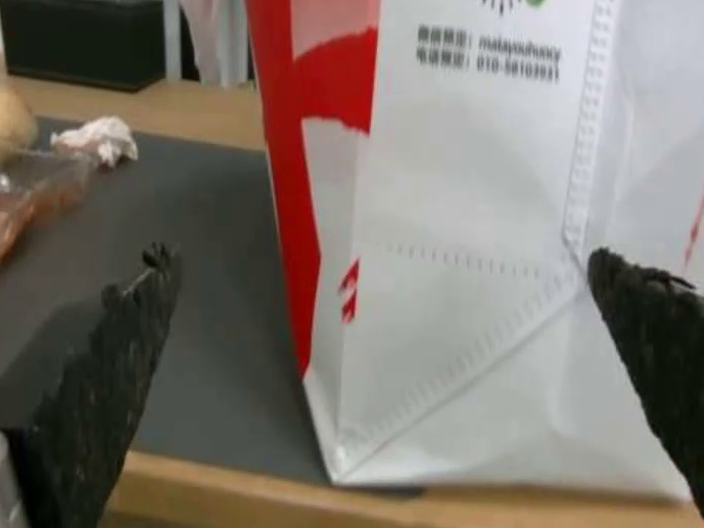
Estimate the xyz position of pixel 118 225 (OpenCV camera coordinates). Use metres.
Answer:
(-0.205, -0.025, 0.433)

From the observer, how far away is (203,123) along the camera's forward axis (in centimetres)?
67.7

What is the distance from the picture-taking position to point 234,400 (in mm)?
294

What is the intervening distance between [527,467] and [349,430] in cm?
8.8

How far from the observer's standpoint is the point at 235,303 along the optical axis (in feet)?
1.210

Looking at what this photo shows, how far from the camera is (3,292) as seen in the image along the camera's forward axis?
344mm

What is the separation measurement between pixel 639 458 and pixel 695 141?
0.122 metres

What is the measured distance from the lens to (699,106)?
0.656ft

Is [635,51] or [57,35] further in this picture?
[57,35]

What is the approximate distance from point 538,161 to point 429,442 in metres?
0.109

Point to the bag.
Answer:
(531, 184)

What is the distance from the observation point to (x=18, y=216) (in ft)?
1.222

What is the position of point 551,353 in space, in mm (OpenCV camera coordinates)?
(89, 30, 223)

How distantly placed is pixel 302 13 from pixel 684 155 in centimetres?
16.6

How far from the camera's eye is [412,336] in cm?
22.5

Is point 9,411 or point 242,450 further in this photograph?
point 242,450

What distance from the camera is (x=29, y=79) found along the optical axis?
2.422 ft

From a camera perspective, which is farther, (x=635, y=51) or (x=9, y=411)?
(x=635, y=51)
